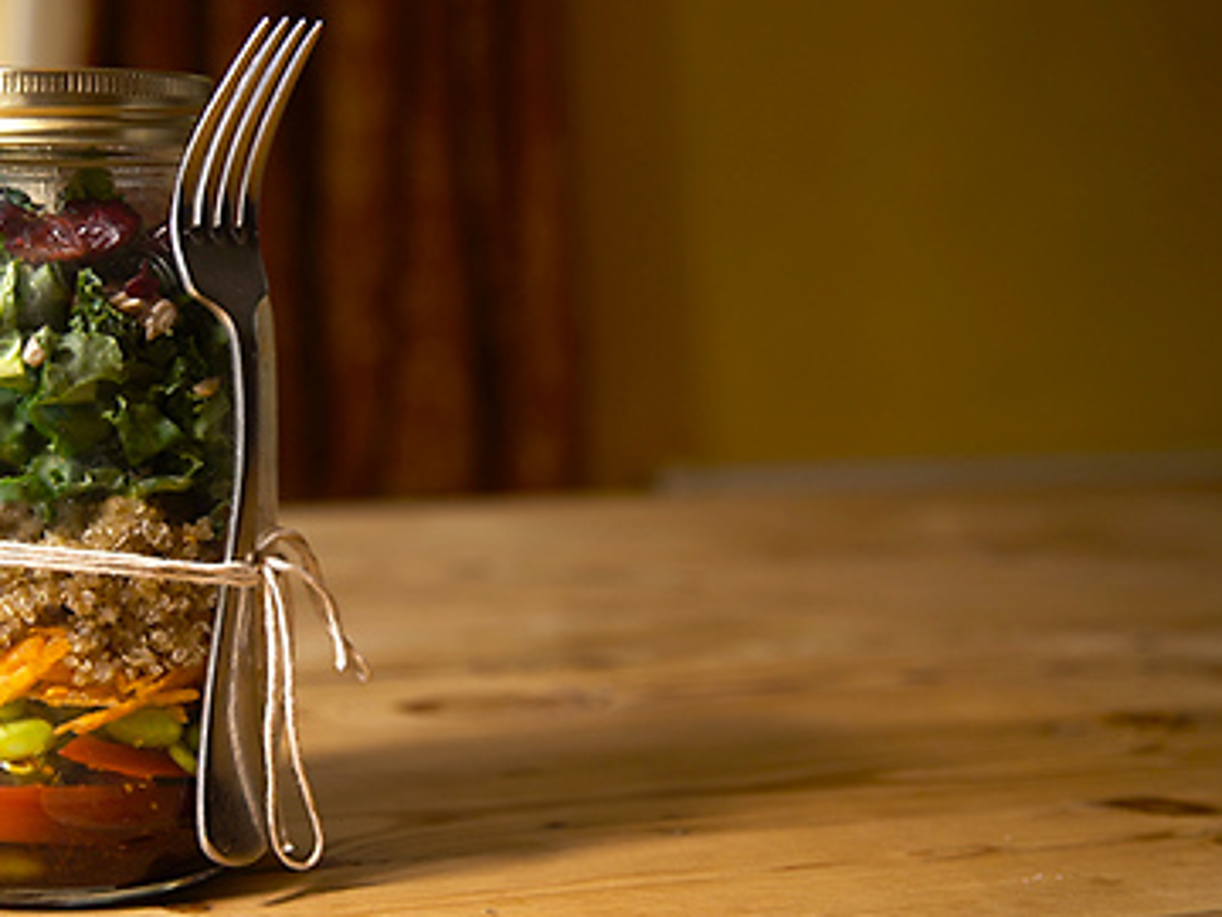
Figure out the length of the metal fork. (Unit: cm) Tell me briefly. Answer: At full length, the metal fork measures close to 18.5 centimeters.
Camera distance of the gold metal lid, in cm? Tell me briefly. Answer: The range from the camera to the gold metal lid is 61.2 centimeters.
